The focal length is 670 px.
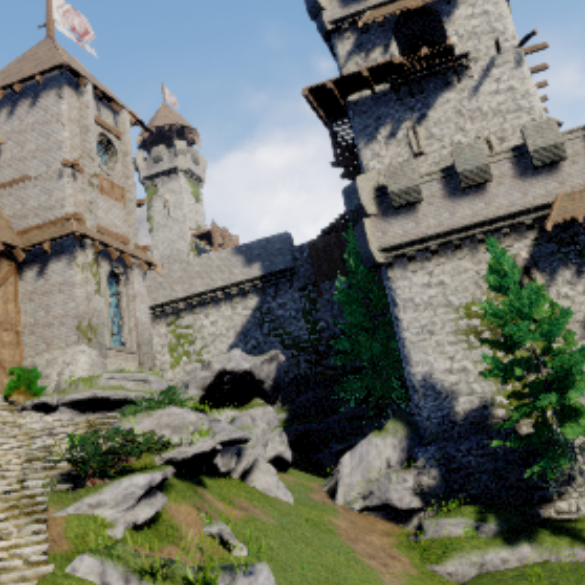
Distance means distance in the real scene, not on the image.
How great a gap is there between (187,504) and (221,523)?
1051mm

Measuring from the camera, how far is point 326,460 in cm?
3655

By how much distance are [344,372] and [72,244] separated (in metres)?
18.9

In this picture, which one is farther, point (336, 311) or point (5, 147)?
point (336, 311)

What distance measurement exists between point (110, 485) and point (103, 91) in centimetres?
2566

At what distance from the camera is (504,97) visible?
33918 millimetres

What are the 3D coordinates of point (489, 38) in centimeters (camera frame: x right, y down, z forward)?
(1071, -1383, 3480)

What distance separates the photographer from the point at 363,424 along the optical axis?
37.1 meters

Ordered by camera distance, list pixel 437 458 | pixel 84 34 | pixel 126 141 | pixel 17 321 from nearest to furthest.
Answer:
1. pixel 437 458
2. pixel 17 321
3. pixel 126 141
4. pixel 84 34

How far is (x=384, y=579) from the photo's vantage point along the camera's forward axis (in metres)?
20.2

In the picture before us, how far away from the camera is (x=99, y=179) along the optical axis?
33.8 m

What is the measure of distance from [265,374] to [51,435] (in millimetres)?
15758

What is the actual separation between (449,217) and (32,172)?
19.9 m

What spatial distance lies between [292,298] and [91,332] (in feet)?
55.2

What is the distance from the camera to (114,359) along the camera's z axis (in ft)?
104

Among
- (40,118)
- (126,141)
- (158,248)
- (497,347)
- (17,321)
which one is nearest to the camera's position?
(497,347)

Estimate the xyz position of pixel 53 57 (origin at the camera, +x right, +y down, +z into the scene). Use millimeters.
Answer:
(-12381, -12283, 34119)

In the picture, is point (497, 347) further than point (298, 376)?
No

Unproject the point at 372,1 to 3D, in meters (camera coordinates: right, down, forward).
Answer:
(4.63, -16.98, 37.21)

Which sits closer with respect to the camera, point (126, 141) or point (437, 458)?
point (437, 458)

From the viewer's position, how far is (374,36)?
122 feet

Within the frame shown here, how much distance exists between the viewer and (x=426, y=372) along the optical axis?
27438mm

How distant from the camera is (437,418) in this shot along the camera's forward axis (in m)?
27.0
